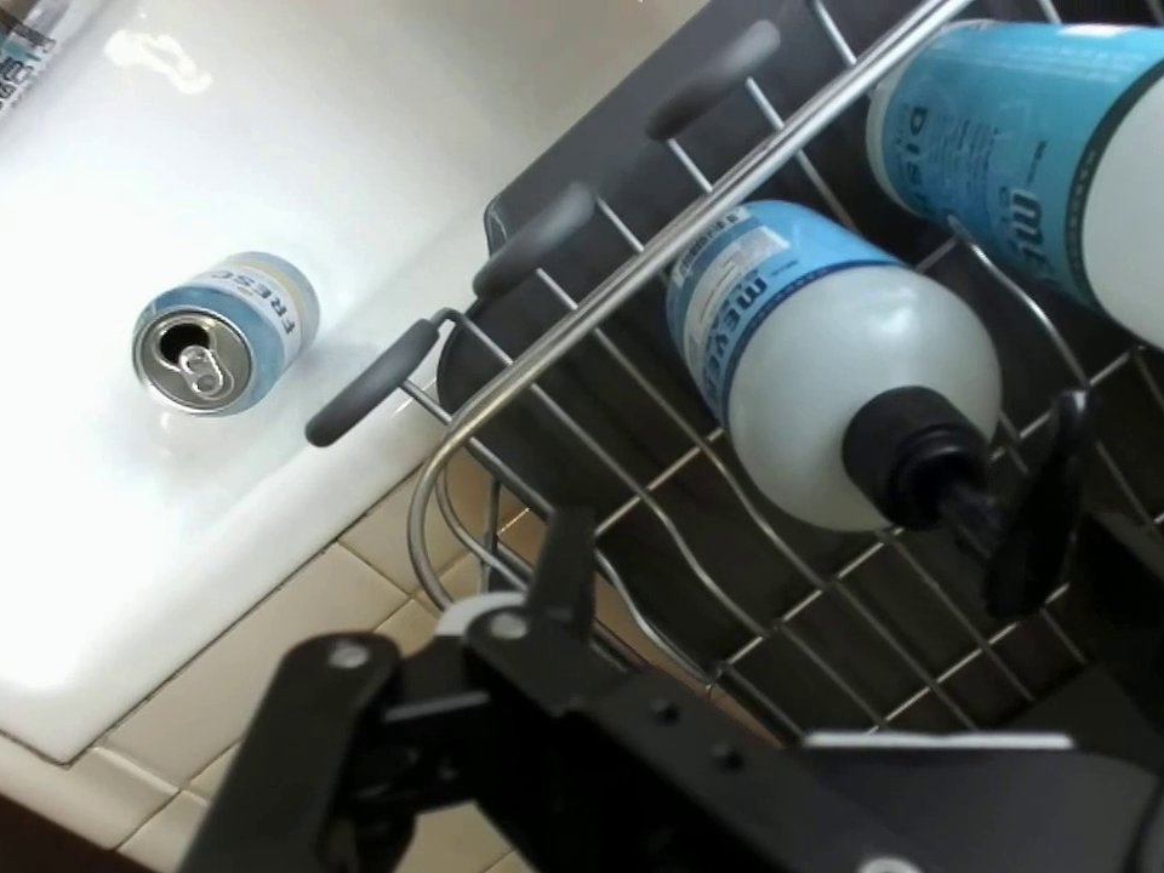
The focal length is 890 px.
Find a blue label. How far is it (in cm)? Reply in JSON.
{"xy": [772, 246], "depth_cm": 24.6}
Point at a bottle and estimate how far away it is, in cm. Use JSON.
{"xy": [837, 353], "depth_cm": 20.1}
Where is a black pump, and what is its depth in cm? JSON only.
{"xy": [913, 446], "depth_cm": 18.0}
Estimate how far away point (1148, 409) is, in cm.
37.4
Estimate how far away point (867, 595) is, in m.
0.391
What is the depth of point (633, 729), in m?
0.088
